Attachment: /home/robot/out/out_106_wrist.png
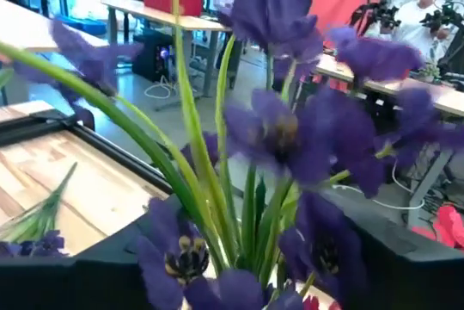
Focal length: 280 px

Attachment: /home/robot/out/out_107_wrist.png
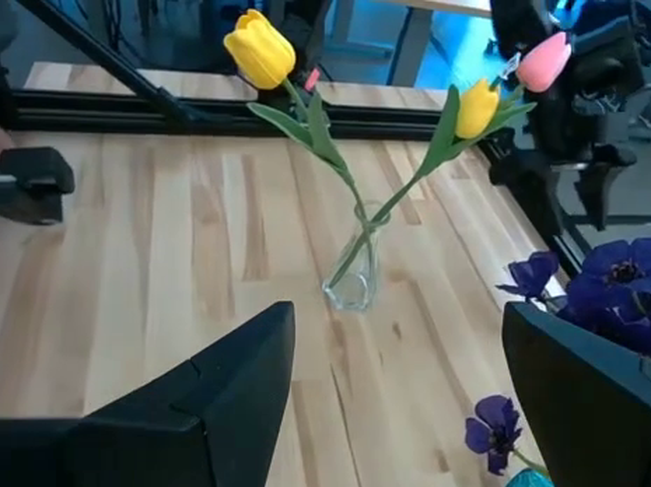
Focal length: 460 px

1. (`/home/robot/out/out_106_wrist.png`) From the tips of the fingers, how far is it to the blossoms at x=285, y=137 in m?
approximately 0.040m
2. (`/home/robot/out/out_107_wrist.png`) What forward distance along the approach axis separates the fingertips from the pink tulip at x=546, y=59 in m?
approximately 0.305m
